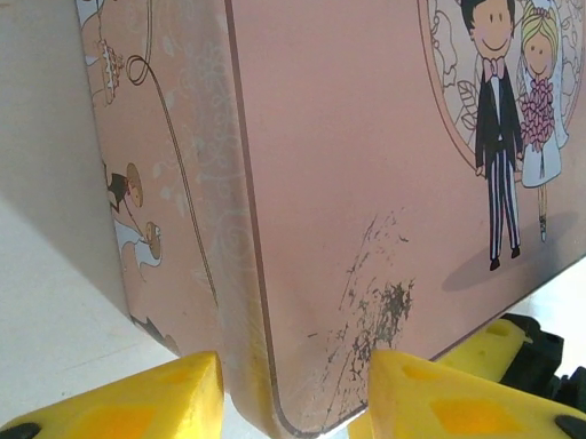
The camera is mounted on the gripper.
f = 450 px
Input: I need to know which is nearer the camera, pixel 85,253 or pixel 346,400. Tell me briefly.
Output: That would be pixel 346,400.
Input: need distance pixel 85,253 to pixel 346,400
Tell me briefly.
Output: I'd say 9.4 cm.
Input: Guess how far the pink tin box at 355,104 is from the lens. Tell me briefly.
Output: I'd estimate 9.9 cm.
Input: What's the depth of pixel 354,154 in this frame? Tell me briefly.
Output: Its depth is about 10.0 cm.
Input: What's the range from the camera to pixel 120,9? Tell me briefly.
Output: About 10.9 cm.
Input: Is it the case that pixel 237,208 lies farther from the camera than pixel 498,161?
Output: Nope
